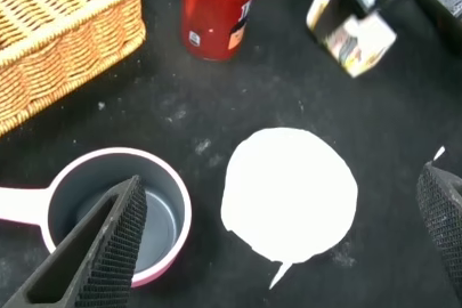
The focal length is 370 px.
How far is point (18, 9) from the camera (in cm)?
30.5
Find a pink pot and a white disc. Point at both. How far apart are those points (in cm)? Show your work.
Pink pot: pixel (161, 229), depth: about 27.8 cm
White disc: pixel (291, 197), depth: about 27.6 cm
Difference in the image plane: about 10.1 cm
Depth difference = 27.8 - 27.6 = 0.2 cm
Straight-line distance = sqrt(difference in the image plane^2 + depth difference^2) = sqrt(10.1^2 + 0.2^2) = 10.1 cm
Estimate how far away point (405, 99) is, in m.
0.38
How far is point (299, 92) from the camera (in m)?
0.35
